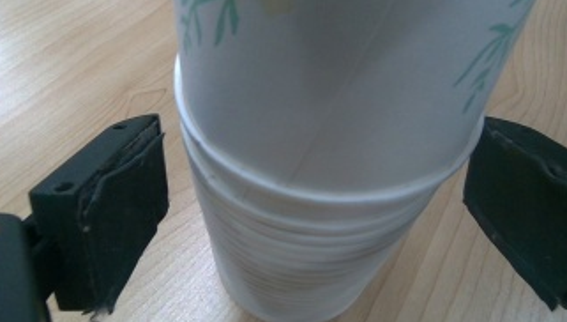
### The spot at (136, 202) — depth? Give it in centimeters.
8.5 centimeters

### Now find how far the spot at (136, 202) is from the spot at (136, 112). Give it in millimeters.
152 millimeters

